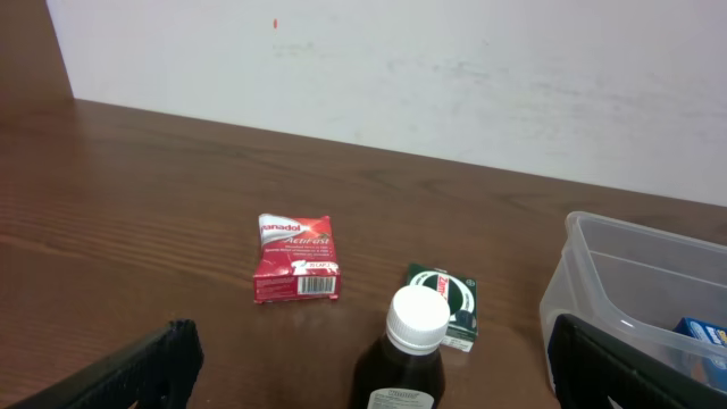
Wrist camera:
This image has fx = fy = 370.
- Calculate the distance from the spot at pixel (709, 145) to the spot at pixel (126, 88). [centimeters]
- 91.7 centimeters
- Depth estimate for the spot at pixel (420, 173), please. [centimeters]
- 56.4 centimeters
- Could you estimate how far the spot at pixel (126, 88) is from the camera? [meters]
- 0.603 meters
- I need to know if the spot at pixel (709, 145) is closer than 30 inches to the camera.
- yes
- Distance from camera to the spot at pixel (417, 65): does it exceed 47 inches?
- no
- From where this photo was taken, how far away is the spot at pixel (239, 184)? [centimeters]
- 46.5 centimeters
